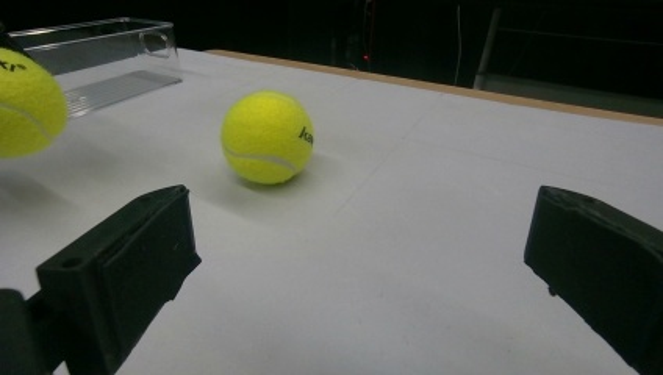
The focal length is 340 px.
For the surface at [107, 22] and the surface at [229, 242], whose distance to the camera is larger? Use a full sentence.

In this photo, of the surface at [107, 22] and the surface at [229, 242], the more distant one is the surface at [107, 22].

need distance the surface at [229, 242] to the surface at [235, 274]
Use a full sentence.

The actual distance between the surface at [229, 242] and the surface at [235, 274] is close to 2.6 centimetres.

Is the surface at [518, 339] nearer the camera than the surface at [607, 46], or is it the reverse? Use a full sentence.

Out of the surface at [518, 339] and the surface at [607, 46], closest to the camera is the surface at [518, 339].

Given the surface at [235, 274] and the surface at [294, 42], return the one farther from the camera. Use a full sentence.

Of the pair the surface at [235, 274] and the surface at [294, 42], the one farther out is the surface at [294, 42].

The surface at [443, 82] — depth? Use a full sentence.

The surface at [443, 82] is at a depth of 159.0 centimetres.

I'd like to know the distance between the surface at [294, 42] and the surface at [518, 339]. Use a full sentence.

From the surface at [294, 42] to the surface at [518, 339] it is 146.6 centimetres.

